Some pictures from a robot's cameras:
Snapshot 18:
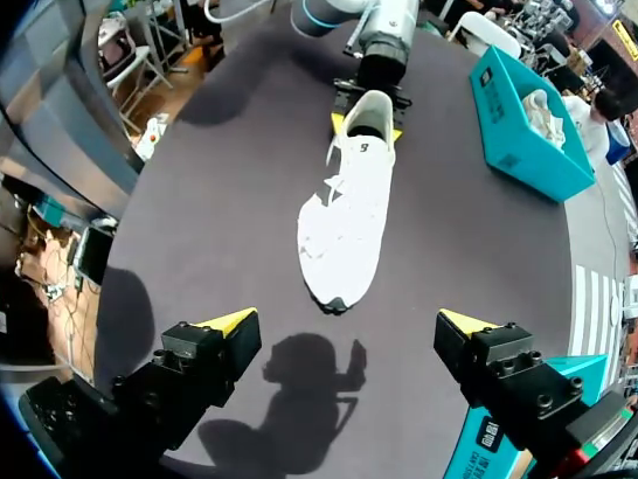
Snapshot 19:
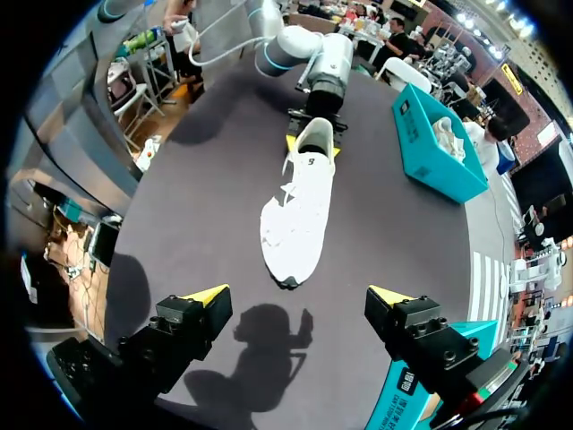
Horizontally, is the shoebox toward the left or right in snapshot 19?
right
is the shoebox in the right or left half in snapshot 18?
right
